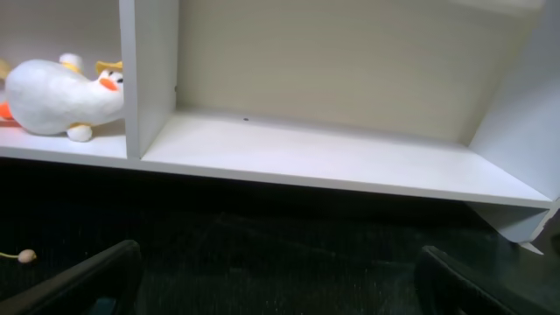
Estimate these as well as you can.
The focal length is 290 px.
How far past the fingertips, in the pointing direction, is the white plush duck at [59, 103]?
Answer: 0.193 metres
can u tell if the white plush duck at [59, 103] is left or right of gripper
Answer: Left
